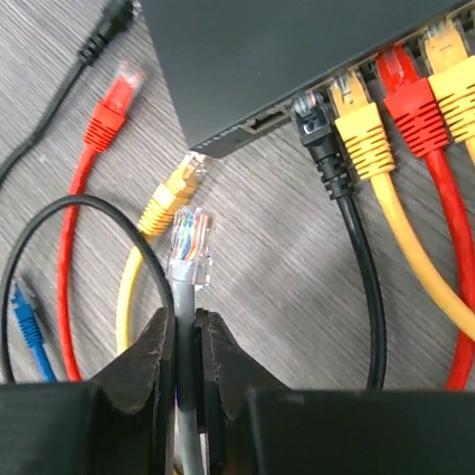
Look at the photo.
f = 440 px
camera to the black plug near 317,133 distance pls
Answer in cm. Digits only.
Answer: 14.8
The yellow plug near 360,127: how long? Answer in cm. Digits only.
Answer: 3.4
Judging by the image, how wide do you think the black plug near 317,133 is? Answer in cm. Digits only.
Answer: 1.1
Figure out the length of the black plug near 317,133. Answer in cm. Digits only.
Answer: 3.6
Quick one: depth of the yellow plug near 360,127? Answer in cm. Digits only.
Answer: 13.9
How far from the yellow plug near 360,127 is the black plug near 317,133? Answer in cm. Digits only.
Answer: 1.4
